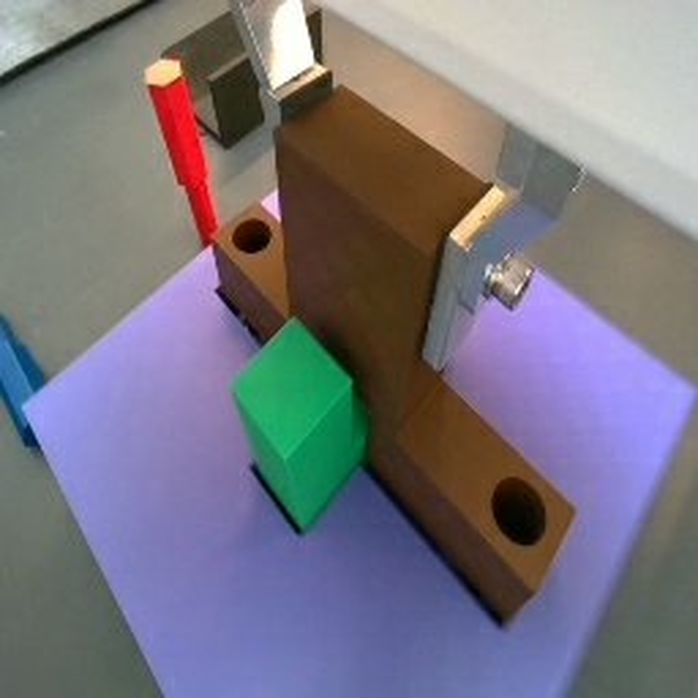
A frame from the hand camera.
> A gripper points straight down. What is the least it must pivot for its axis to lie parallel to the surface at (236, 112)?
1°
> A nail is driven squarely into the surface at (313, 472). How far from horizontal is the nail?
1°
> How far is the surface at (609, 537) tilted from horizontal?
1°
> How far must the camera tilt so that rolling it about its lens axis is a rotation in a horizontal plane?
35°
